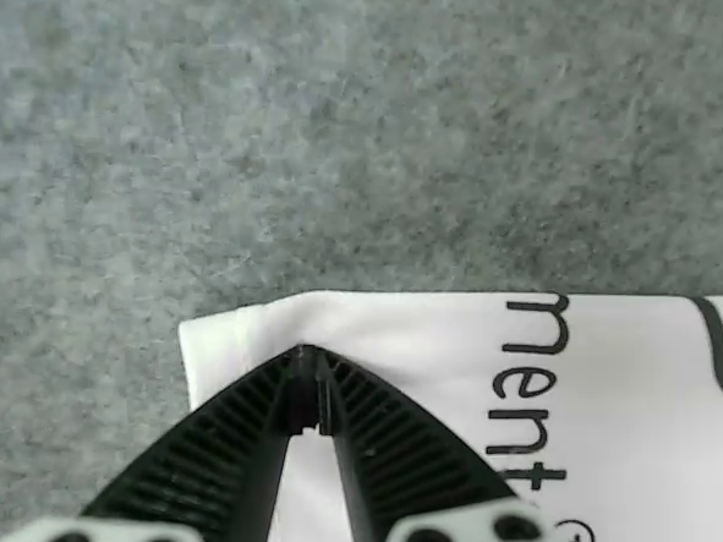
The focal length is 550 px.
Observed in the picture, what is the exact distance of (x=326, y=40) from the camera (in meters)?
0.10

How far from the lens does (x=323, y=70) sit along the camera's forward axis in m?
0.10

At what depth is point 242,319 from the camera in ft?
0.39

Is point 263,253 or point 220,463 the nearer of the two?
point 220,463

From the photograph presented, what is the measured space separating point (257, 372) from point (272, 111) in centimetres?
5.0

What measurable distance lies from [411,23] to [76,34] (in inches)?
2.33

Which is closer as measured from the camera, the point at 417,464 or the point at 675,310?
the point at 417,464

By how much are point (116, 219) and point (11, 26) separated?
0.04 m

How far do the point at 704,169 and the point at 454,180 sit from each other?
0.05 m

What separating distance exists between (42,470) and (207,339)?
5.3 cm

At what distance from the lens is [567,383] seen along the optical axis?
126mm

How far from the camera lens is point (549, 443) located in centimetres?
12.9

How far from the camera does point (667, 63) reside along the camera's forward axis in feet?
0.34

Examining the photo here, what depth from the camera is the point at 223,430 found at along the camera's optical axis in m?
0.10

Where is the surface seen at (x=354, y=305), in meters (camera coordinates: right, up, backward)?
(-0.002, -0.007, -0.118)

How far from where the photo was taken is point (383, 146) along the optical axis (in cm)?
10.7

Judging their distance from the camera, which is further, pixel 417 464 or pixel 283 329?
pixel 283 329

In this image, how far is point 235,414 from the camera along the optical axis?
0.328 ft

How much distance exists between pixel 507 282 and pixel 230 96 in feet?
0.22

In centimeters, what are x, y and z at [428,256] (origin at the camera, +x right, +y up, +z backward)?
(1.4, 0.3, -11.6)

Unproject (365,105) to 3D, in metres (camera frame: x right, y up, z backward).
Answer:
(0.001, 0.031, -0.104)
